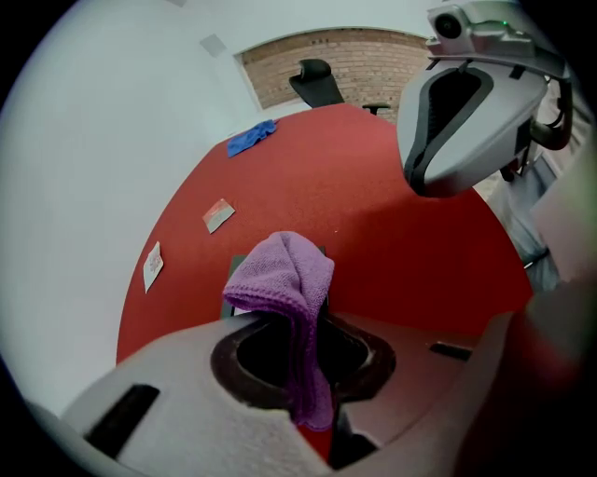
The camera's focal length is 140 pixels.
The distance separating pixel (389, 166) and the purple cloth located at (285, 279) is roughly 26 centimeters.
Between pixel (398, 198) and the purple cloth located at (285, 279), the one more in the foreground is the purple cloth located at (285, 279).
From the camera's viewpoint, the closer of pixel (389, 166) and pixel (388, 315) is pixel (388, 315).
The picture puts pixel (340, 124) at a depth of 37 centimeters.
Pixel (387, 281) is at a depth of 12 centimeters.
